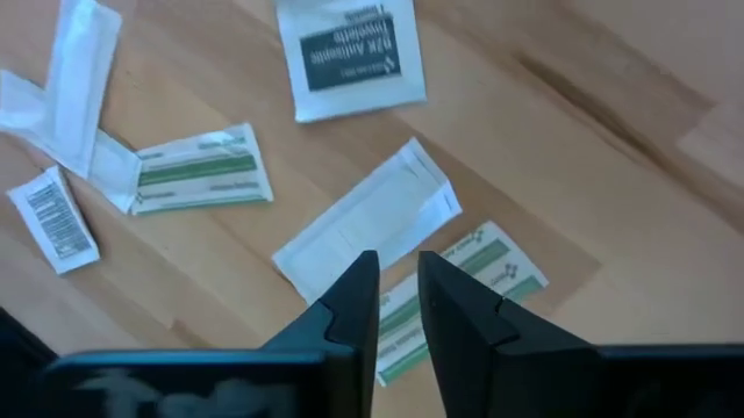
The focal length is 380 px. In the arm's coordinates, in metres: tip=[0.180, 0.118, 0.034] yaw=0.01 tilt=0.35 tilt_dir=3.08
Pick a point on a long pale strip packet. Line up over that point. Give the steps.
Long pale strip packet: pixel (366, 226)
Where the gripper would land: (435, 219)
Offset right in the picture ≈ -0.028 m
Offset up in the picture ≈ -0.007 m
Picture right, in the arm's axes = (cos(yaw), sin(yaw)) = (cos(0.01), sin(0.01)) = (1.000, 0.010)
Picture up, in the arm's axes = (-sin(yaw), cos(yaw)) = (-0.010, 1.000)
Move = offset right · picture right + offset up · picture up = -0.028 · (1.000, 0.010) + (-0.007) · (-0.010, 1.000) = (-0.028, -0.007) m
Target = tip + move = (0.180, 0.118) + (-0.028, -0.007) = (0.152, 0.111) m
Distance to move = √((-0.028)² + (-0.007)²) = 0.029 m
Lined up to begin with (within 0.02 m)? 0.029 ≥ 0.02, so no
